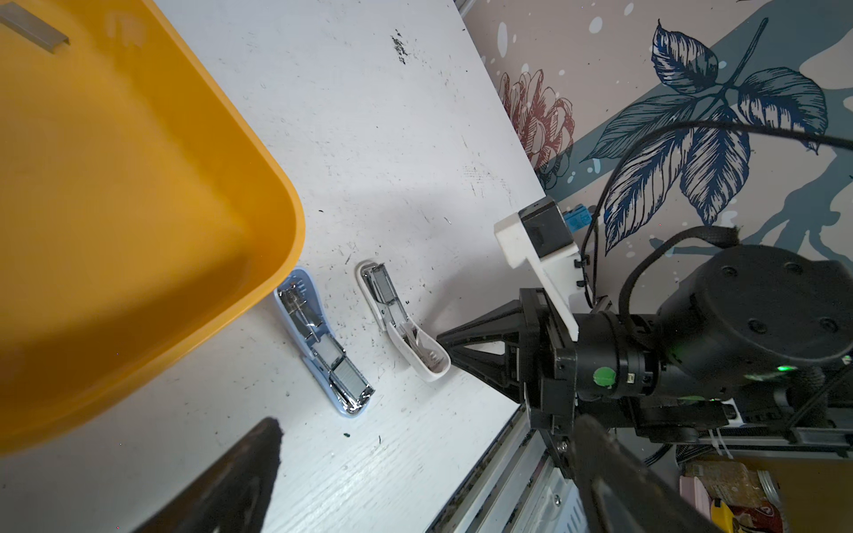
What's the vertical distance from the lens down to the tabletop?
The camera is at 225 mm.

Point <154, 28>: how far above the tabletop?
It's 60 mm up.

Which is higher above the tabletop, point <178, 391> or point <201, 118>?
It's point <201, 118>.

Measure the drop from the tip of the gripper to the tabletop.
The tips are 141 mm up.

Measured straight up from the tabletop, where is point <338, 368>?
It's 16 mm up.

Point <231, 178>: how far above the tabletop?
It's 29 mm up.

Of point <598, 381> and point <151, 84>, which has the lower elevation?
It's point <151, 84>.

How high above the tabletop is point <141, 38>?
It's 45 mm up.

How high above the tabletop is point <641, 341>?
It's 158 mm up.

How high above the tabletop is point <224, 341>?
It's 0 mm up.

